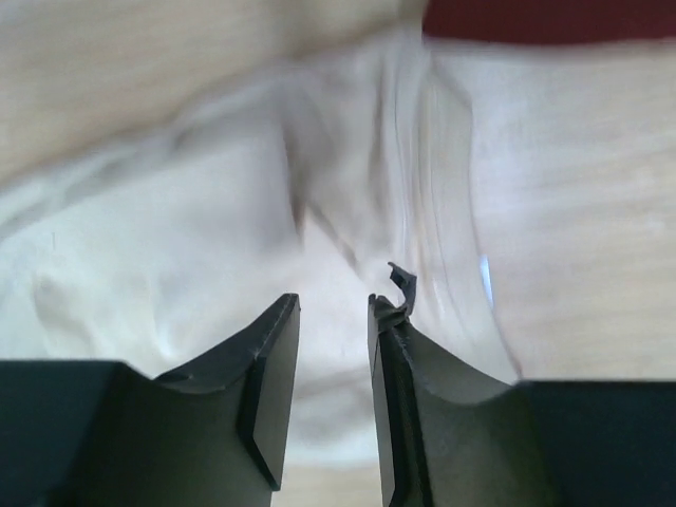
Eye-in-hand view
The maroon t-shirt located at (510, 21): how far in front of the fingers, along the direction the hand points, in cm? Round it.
6 cm
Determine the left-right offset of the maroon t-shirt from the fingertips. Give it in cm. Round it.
6 cm right
